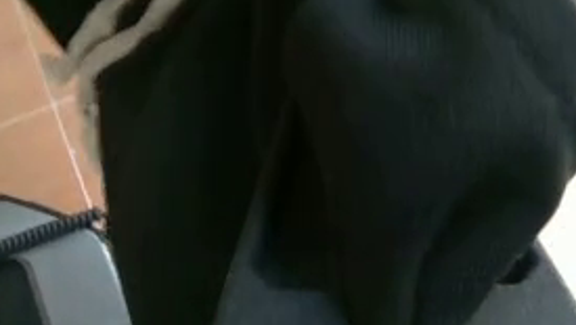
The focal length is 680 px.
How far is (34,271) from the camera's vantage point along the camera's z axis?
33.88 inches

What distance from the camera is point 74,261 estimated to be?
34.21 inches

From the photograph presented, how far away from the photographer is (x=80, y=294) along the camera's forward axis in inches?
33.89

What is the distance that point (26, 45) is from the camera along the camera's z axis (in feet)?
3.94

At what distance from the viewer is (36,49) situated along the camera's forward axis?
1199mm
